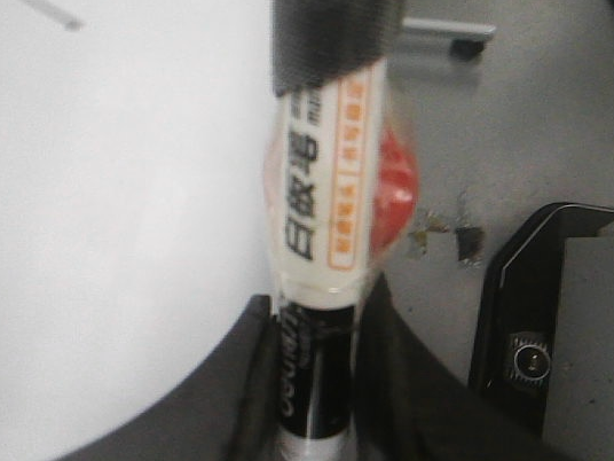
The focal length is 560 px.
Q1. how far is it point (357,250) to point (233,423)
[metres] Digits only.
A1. 0.04

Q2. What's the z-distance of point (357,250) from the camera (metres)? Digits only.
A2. 0.10

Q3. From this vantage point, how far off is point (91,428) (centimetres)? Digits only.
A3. 30

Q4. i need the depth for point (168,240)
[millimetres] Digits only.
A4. 319

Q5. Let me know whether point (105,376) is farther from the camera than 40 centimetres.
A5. nope

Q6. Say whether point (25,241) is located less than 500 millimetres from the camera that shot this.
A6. yep

